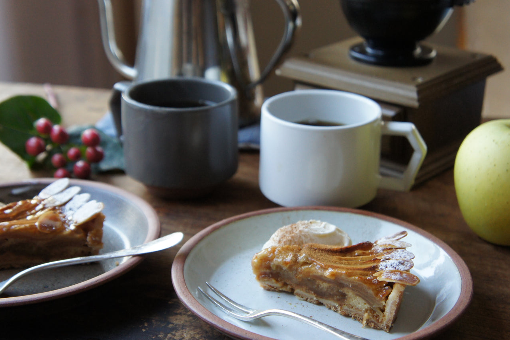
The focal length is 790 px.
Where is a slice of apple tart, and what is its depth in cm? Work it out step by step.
Position in the image: (342, 276)
Edges: (251, 264), (416, 284)
Apparent size = √((416 - 251)² + (284 - 264)²) = 166 px
Physical size ≈ 10.2 cm
Depth = focal length × physical size / apparent size = 790 × 10.2 / 166 = 48.5 cm
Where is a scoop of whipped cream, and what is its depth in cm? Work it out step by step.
Position in the image: (309, 234)
Edges: (271, 235), (348, 235)
Apparent size = 348 - 271 = 77 px
Physical size ≈ 5.1 cm
Depth = focal length × physical size / apparent size = 790 × 5.1 / 77 = 52.3 cm
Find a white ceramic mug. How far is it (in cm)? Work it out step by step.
Position in the image: (328, 149)
Edges: (260, 144), (425, 155)
Apparent size = √((425 - 260)² + (155 - 144)²) = 165 px
Physical size ≈ 12.3 cm
Depth = focal length × physical size / apparent size = 790 × 12.3 / 165 = 58.9 cm
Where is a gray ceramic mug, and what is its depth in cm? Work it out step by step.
Position in the image: (180, 134)
Edges: (122, 85), (229, 178)
Apparent size = √((229 - 122)² + (178 - 85)²) = 142 px
Physical size ≈ 10.8 cm
Depth = focal length × physical size / apparent size = 790 × 10.8 / 142 = 60.1 cm
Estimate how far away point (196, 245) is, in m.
0.523
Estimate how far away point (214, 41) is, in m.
0.709
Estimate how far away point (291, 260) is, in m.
0.495
